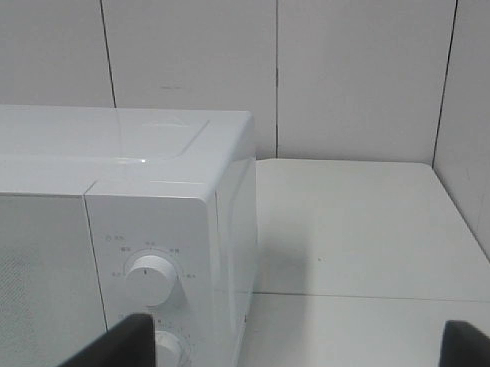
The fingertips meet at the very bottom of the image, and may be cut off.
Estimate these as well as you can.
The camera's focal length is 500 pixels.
Measured from the fingertips, the large white round power knob at [152, 275] is 29.0 centimeters away.
